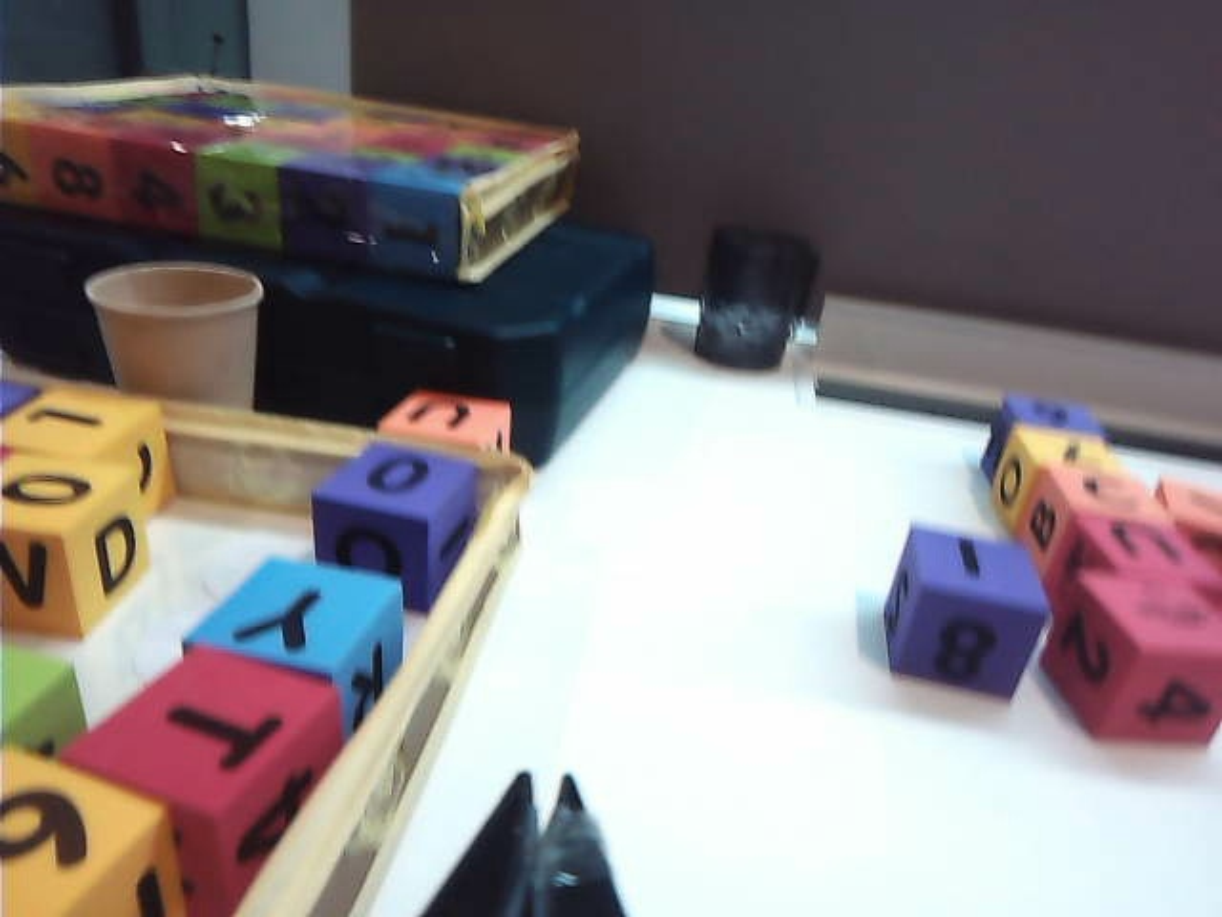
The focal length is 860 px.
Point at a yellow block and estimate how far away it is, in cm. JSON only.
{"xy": [73, 539], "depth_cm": 31.9}
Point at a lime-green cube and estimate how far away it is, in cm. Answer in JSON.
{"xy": [44, 717], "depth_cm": 24.2}
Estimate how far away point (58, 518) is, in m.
0.320
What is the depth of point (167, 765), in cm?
22.6
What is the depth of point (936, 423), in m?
0.630
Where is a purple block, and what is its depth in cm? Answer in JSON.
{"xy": [965, 616], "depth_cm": 35.2}
